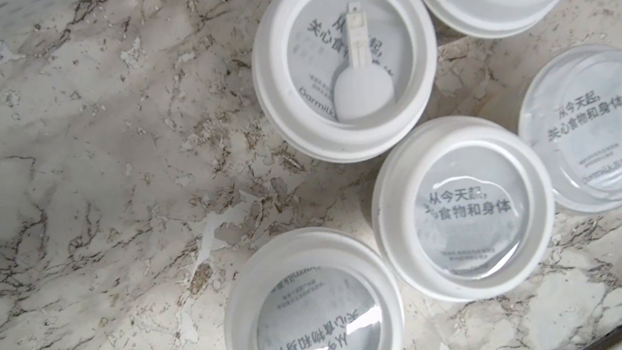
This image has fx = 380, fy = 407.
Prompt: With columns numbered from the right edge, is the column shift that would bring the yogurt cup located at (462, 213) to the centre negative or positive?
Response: positive

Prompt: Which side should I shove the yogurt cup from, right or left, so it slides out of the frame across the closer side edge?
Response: left

